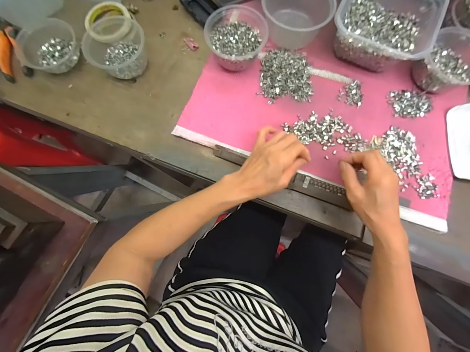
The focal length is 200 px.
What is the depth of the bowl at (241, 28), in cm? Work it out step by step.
Edges: (236, 4), (236, 71)
Actual span ≈ 13.4 cm
Apparent span = 71 − 4 = 67 px
Depth = focal length × actual span / apparent span = 200 × 13.4 / 67 = 40.0 cm
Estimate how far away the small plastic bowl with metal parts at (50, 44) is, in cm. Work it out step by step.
Edges: (14, 48), (80, 48)
Actual span ≈ 13.8 cm
Apparent span = 80 − 14 = 66 px
Depth = focal length × actual span / apparent span = 200 × 13.8 / 66 = 41.8 cm
